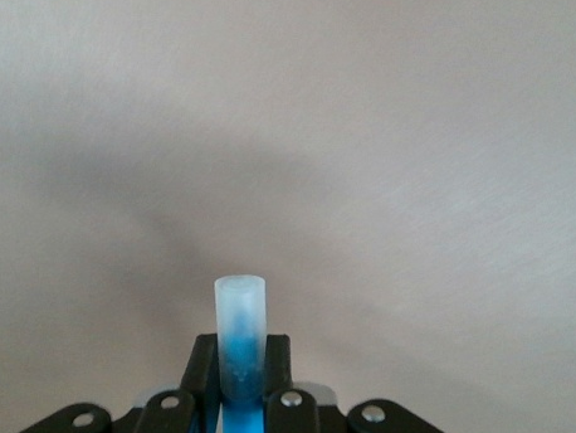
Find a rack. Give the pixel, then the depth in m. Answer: This photo doesn't show any rack.
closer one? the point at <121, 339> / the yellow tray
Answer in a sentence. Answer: This image doesn't seem to have a yellow tray in it.
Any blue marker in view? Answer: yes
